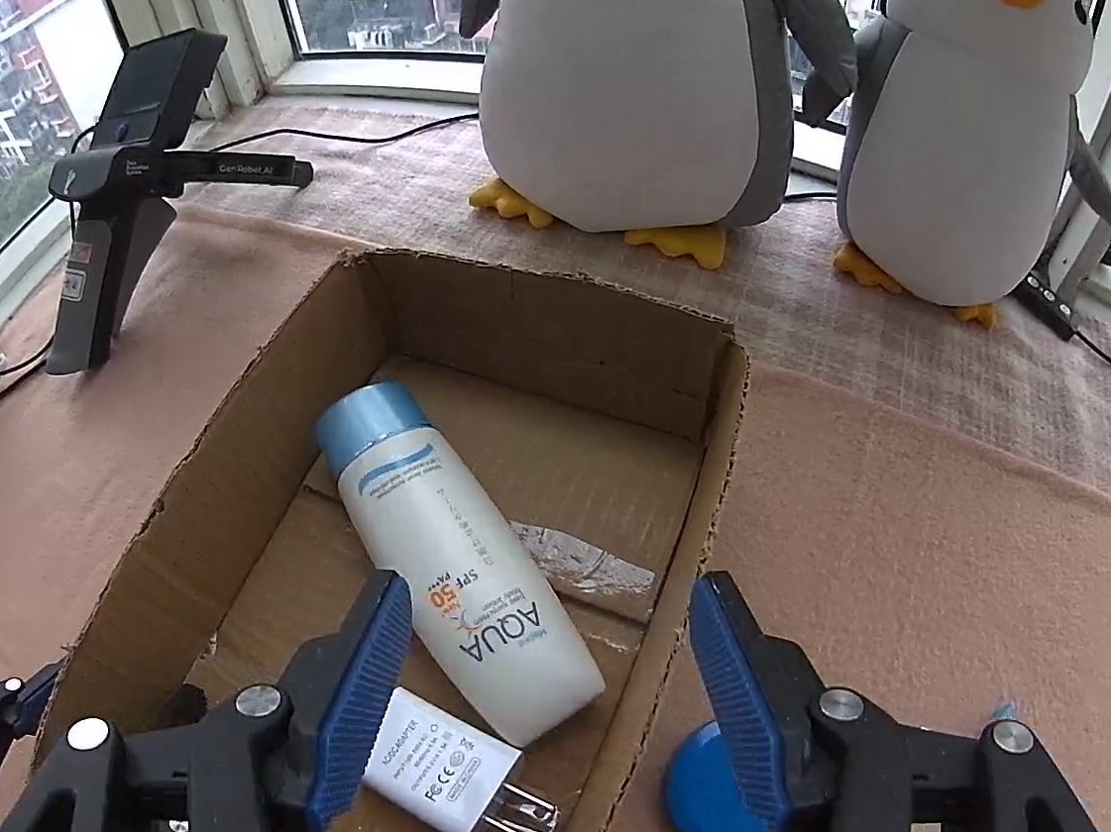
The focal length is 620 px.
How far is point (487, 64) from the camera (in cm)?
29.0
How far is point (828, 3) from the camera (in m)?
0.215
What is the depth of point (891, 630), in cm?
20.0
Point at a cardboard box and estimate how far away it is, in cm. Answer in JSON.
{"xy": [586, 401], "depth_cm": 25.5}
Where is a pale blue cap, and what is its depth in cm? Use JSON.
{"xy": [383, 410], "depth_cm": 22.8}
